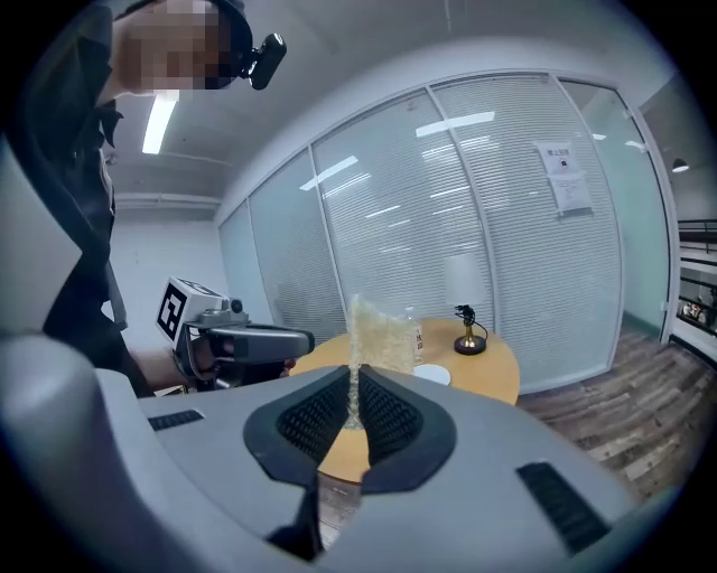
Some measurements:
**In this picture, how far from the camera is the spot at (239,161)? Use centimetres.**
184.7 centimetres.

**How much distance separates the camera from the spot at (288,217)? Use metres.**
1.552 metres.

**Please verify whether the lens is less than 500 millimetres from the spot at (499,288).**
No.

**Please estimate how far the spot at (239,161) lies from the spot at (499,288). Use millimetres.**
3293 millimetres.

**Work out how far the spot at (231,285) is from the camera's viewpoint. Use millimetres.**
2344 millimetres.

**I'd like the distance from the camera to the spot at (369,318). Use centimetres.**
13.1 centimetres.

